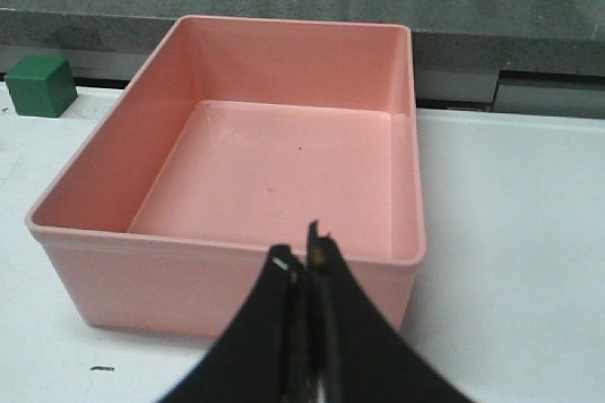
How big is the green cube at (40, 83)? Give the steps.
Physical span ~ 6.4 cm
Opposite edges: (40, 57), (40, 116)
Span in pixels = 116 - 57 = 59 px
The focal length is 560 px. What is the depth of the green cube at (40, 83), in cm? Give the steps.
Distance = focal length * physical span / span in pixels = 560 * 6.4 / 59 = 60.7 cm
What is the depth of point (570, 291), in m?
0.413
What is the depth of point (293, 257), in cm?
11.1
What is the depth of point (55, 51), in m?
0.641
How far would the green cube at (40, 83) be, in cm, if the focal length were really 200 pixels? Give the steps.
Distance = focal length * physical span / span in pixels = 200 * 6.4 / 59 = 21.7 cm
